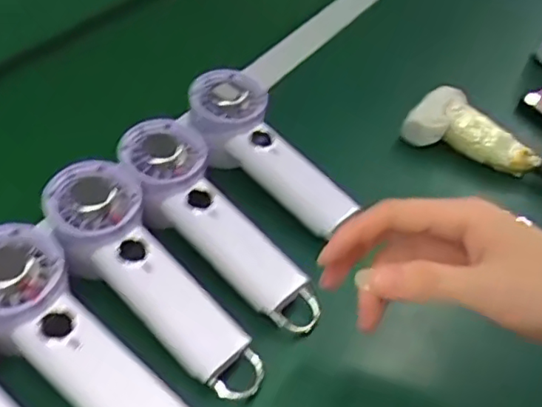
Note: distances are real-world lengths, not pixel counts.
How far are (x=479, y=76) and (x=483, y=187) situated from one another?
1.317ft

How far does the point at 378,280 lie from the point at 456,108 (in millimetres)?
302

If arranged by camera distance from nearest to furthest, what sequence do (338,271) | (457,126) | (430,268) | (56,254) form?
(430,268), (338,271), (56,254), (457,126)

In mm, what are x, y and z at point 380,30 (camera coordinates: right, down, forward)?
(154, -243, 819)

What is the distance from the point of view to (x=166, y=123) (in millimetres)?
451

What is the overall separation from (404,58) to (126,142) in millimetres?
556

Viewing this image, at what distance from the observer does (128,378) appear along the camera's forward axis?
1.141 ft

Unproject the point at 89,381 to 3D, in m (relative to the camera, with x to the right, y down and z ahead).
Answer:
(-0.107, 0.105, 0.342)

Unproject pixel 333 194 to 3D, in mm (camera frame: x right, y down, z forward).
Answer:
(50, -7, 467)

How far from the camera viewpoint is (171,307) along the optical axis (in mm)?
384

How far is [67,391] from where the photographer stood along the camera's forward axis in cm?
34.1

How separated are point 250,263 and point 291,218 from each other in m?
0.065

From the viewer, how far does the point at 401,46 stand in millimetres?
829

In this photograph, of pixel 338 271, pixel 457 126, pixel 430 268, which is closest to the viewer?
pixel 430 268

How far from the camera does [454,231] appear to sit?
1.016 ft

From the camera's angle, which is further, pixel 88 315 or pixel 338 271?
pixel 88 315

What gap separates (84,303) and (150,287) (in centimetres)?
4.3

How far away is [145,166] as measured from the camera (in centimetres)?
42.4

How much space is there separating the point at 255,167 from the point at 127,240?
0.132m

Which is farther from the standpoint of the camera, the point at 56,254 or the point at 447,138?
the point at 447,138

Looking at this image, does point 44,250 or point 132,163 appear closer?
point 44,250

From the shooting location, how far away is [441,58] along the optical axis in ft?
2.820

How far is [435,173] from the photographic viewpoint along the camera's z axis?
0.559 metres
